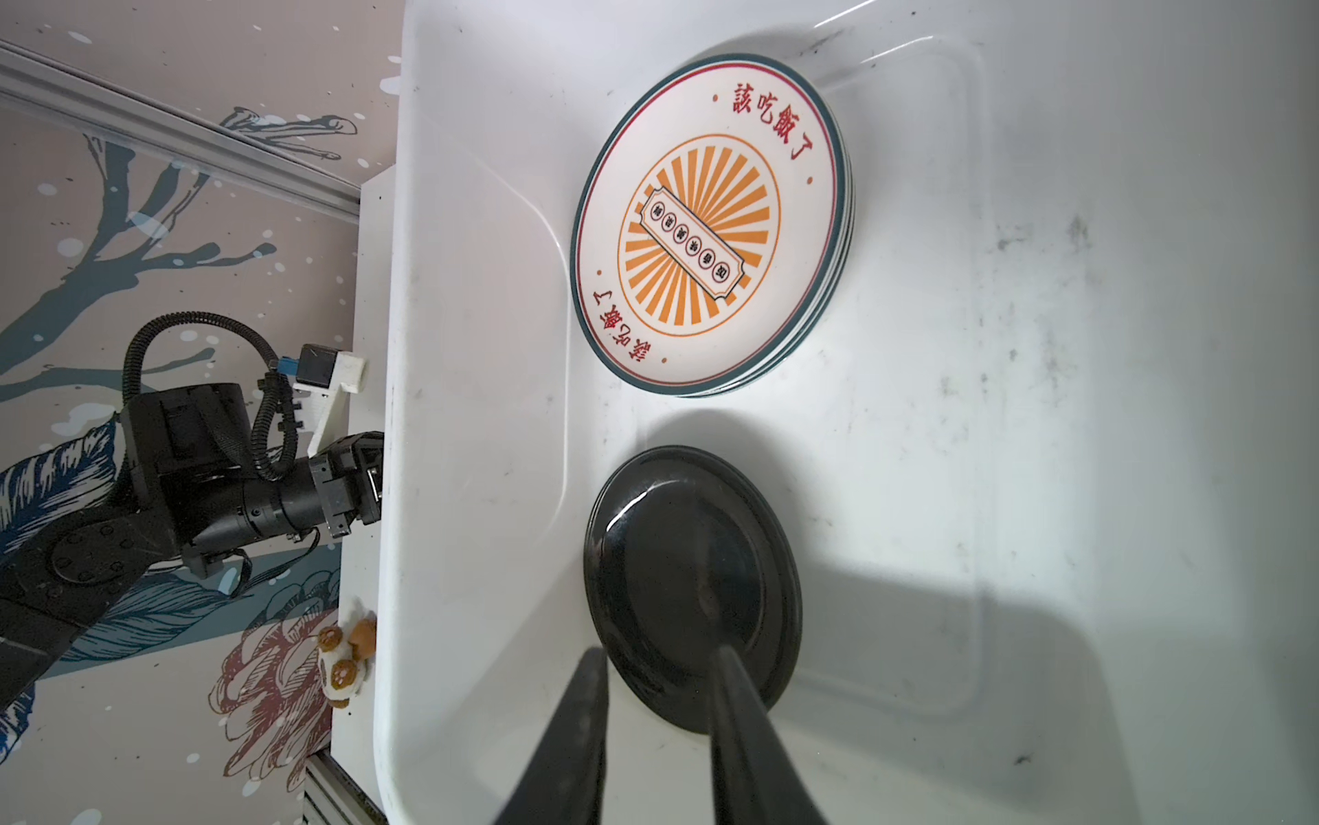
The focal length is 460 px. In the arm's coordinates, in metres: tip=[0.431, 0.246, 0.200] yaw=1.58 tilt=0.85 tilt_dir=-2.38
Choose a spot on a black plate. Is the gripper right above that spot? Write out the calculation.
Black plate: pixel (693, 586)
Where the gripper would land: (870, 543)
Offset right in the image ≈ -0.098 m
Offset up in the image ≈ -0.031 m
Image right, in the arm's axes = (cos(yaw), sin(yaw)) = (cos(1.58), sin(1.58)) = (-0.009, 1.000)
Image up, in the arm's axes = (-sin(yaw), cos(yaw)) = (-1.000, -0.009)
Move = offset right × image right + offset up × image up = -0.098 × (-0.009, 1.000) + (-0.031) × (-1.000, -0.009) = (0.032, -0.098) m
Goal = tip + move = (0.431, 0.246) + (0.032, -0.098) = (0.463, 0.148) m
Length of the move = √(0.032² + (-0.098)²) = 0.103 m
Lined up (within 0.02 m)? 0.103 ≥ 0.02, so no
